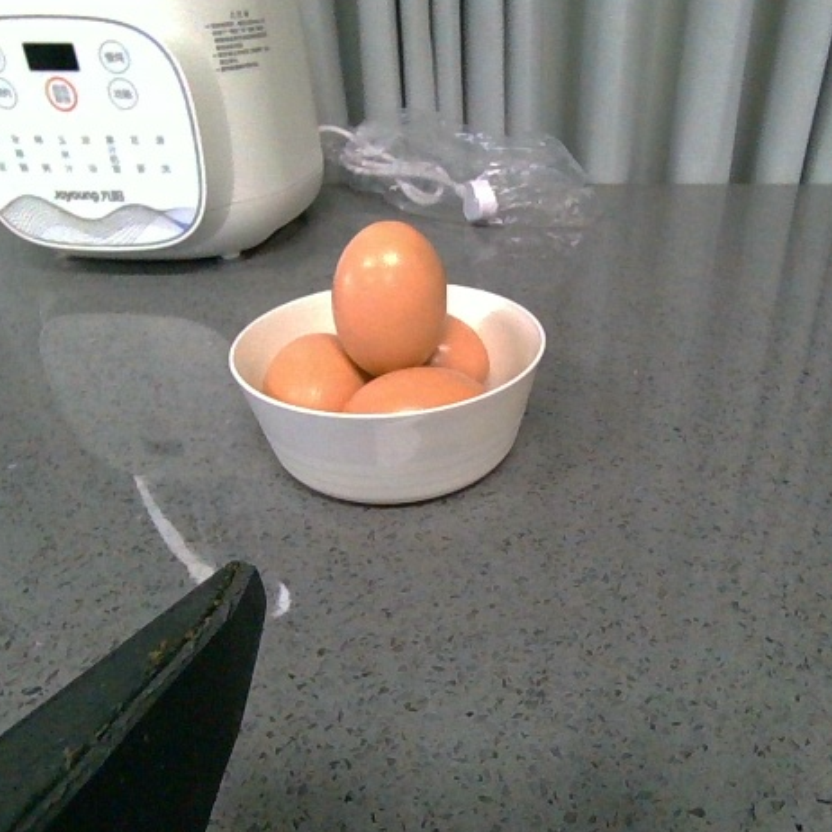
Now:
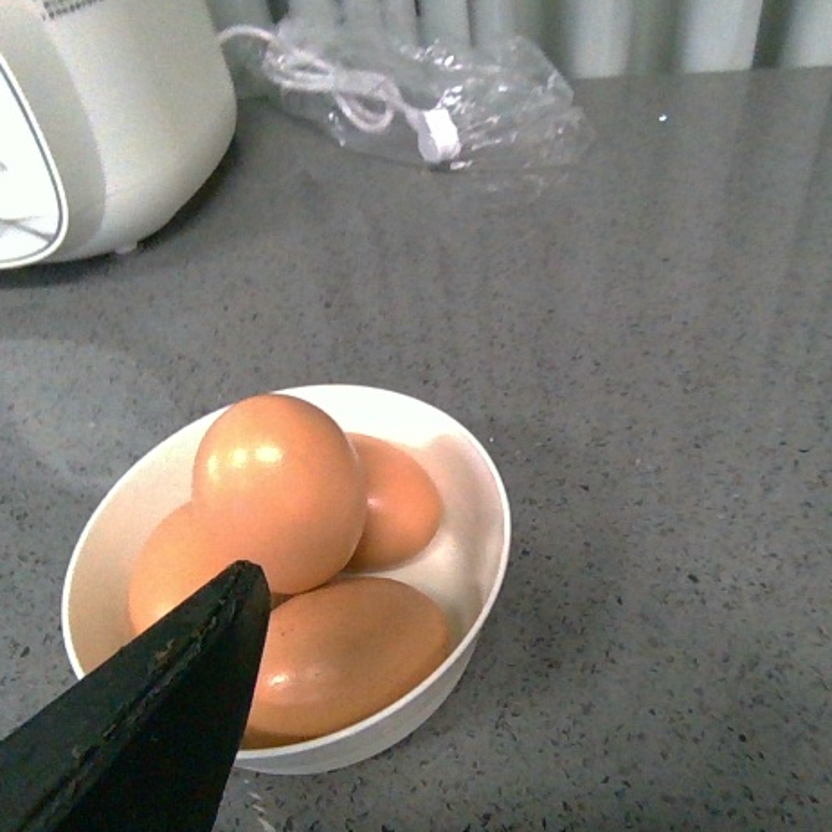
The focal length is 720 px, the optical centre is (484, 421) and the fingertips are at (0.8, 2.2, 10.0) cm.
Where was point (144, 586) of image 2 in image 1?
[279, 374]
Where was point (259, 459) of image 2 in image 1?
[385, 261]
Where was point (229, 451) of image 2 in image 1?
[365, 254]
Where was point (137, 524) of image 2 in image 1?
[272, 347]
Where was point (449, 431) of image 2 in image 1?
[500, 306]
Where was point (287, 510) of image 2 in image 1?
[399, 299]
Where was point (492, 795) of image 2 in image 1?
[525, 524]
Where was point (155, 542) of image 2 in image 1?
[288, 351]
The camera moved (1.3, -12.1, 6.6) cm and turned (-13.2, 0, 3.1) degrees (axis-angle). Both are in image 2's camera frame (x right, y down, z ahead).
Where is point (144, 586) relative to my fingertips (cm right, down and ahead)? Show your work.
Match in image 1: (279, 374)
Lens distortion: small
Corrected for the turn = (279, 374) rotated by (13.2, 0, -3.1) degrees = (264, 214)
Shift in y = 214 − 586 = -372 px
Pixels from centre = 214 − 421 = -207 px
Depth = (focal length × move down − pixels from centre × move ahead) / shift = (720 × (-12.1) − (-207) × 6.6) / (-372) = (-8712 − (-1366.2)) / (-372) = -7345.8 / (-372) = 19.7 cm
Right of the camera = (x − centre x) × depth / focal length = (144 − 484) × 19.7 / 720 = -9.3 cm
Down from the camera = (y − centre y) × depth / focal length = (586 − 421) × 19.7 / 720 = 4.5 cm
From the fingertips = (right, down, depth) − fingertips = (-9.3, 4.5, 19.7) − (0.8, 2.2, 10.0) = (-10.1, 2.3, 9.7) cm
Between the fingers? no
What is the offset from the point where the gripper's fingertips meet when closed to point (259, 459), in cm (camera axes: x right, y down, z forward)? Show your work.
Match in image 1: (385, 261)
Lens distortion: small
Corrected for the turn = (385, 261) rotated by (13.2, 0, -3.1) degrees = (363, 80)
Shift in y = 80 − 459 = -379 px
Pixels from centre = 80 − 421 = -341 px
Depth = (focal length × move down − pixels from centre × move ahead) / shift = (720 × (-12.1) − (-341) × 6.6) / (-379) = (-8712 − (-2250.6)) / (-379) = -6461.4 / (-379) = 17.0 cm
Right of the camera = (x − centre x) × depth / focal length = (259 − 484) × 17.0 / 720 = -5.3 cm
Down from the camera = (y − centre y) × depth / focal length = (459 − 421) × 17.0 / 720 = 0.9 cm
From the fingertips = (right, down, depth) − fingertips = (-5.3, 0.9, 17.0) − (0.8, 2.2, 10.0) = (-6.1, -1.3, 7.0) cm
Between the fingers? no
